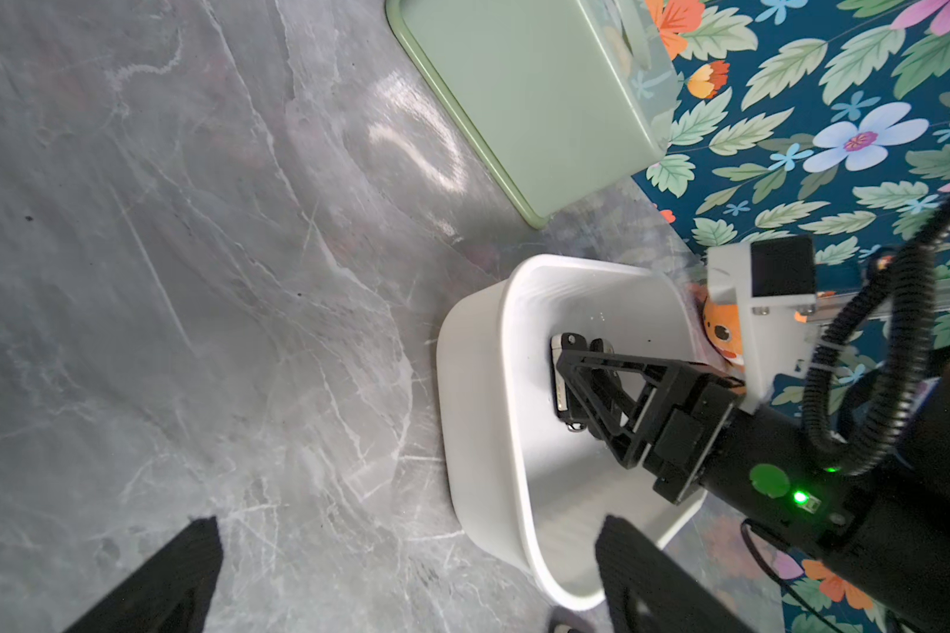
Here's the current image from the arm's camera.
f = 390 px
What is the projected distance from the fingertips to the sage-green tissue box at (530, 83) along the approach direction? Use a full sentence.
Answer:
Counting only the direction the gripper points, the sage-green tissue box at (530, 83) is ahead of the jaw tips by 221mm.
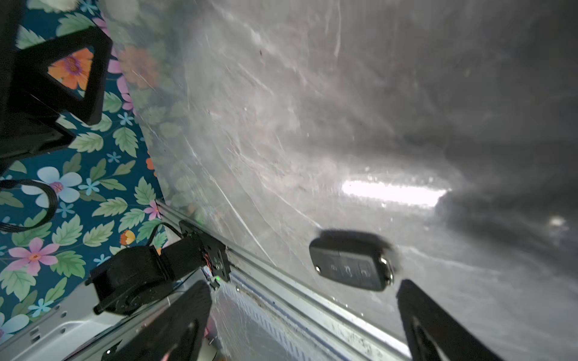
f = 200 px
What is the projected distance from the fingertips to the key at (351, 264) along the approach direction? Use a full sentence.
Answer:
Counting only the direction the gripper points, the key at (351, 264) is ahead of the jaw tips by 44mm.
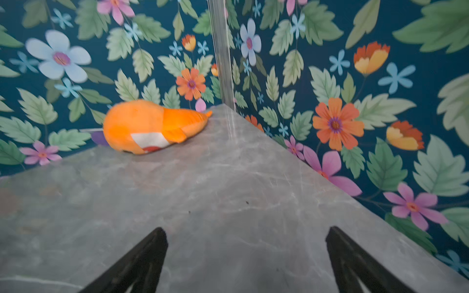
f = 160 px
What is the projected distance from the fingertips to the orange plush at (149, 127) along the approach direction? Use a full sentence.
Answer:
Counting only the direction the gripper points, the orange plush at (149, 127) is ahead of the jaw tips by 223mm.
